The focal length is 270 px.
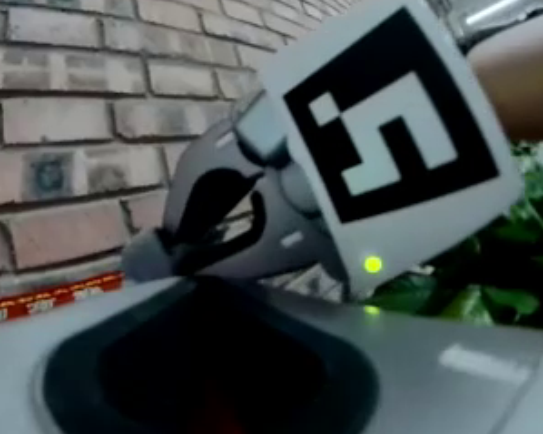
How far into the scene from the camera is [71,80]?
215mm

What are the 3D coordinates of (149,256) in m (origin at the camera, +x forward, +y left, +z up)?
(0.160, 0.073, -0.027)

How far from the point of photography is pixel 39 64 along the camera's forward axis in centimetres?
18.5

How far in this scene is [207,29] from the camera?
1.220ft

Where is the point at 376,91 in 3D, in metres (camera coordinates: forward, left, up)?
(0.074, -0.032, 0.034)

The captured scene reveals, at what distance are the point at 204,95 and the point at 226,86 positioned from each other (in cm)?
5.2

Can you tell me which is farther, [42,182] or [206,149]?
[42,182]

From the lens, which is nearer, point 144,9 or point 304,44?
point 304,44

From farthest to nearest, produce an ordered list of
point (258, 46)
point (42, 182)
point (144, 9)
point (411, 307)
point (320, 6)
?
point (320, 6)
point (258, 46)
point (411, 307)
point (144, 9)
point (42, 182)

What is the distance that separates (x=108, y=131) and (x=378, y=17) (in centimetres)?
28.1

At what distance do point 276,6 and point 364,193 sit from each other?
0.671 metres

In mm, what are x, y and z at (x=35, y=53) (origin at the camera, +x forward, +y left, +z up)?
(181, 243, 164)

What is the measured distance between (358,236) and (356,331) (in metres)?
0.035

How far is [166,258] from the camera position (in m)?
0.158

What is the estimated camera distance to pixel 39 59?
18.5cm

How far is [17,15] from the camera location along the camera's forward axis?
0.516 feet

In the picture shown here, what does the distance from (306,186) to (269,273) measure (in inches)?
2.25

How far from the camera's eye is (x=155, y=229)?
0.166 m

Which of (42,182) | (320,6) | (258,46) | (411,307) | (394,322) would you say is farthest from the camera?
(320,6)

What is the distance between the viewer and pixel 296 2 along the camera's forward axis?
63.0 centimetres

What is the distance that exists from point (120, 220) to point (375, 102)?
0.265m

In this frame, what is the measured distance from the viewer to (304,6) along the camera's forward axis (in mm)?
658
